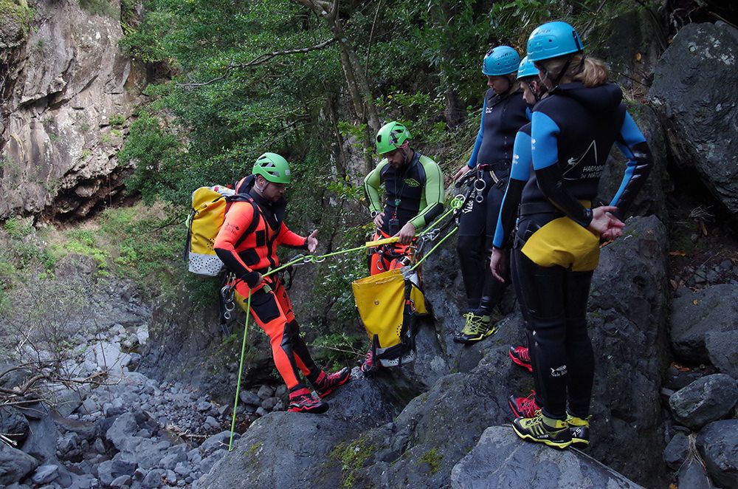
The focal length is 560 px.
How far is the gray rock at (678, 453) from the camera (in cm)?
394.3
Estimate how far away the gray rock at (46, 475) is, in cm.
790.2
